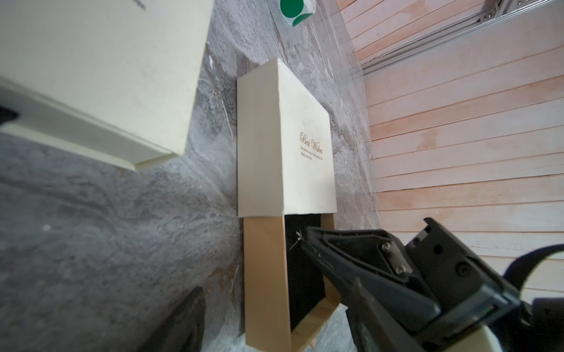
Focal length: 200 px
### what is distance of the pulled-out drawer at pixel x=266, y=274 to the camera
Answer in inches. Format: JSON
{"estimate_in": 4.3}

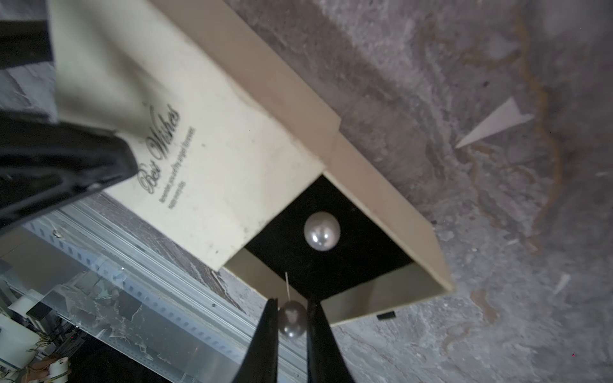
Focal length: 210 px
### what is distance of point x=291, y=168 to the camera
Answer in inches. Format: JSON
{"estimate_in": 2.5}

